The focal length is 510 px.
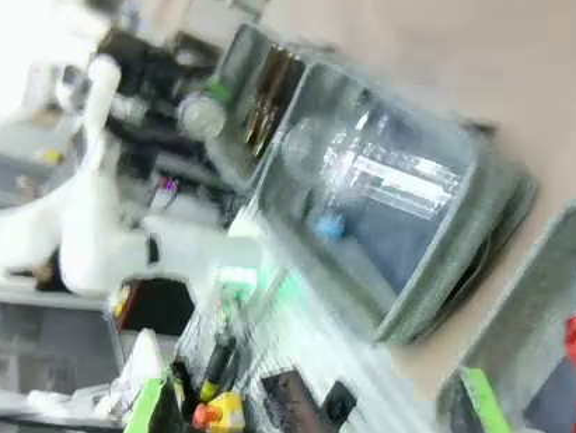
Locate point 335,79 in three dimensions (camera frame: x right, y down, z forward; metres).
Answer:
(0.058, -0.171, 0.615)

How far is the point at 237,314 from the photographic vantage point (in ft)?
3.43

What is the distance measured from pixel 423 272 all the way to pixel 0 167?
14.044ft

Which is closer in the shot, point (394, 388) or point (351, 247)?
point (351, 247)

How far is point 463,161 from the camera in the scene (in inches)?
19.74

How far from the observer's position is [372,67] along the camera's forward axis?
680mm

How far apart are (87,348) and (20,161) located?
1.71 m

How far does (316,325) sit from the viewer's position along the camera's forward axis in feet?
2.86

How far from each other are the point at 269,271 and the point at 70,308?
3.69 metres

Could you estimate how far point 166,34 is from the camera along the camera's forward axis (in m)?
2.30

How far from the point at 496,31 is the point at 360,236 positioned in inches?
11.46

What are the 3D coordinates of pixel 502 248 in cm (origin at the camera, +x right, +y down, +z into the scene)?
(20.3, 2.8, 45.2)

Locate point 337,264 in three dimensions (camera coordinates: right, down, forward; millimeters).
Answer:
(59, 57, 605)

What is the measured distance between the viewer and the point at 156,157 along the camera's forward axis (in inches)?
96.45

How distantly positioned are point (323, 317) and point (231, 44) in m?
0.52

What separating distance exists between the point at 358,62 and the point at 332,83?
0.11 m

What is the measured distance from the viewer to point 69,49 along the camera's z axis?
57.1 cm

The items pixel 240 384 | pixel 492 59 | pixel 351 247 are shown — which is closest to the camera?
pixel 492 59

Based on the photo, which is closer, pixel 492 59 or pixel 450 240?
pixel 450 240

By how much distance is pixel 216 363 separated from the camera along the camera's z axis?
1030 mm

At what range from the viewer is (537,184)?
1.431ft

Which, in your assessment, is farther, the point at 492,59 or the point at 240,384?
the point at 240,384

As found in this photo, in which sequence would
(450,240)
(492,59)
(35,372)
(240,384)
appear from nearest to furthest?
(450,240)
(492,59)
(240,384)
(35,372)
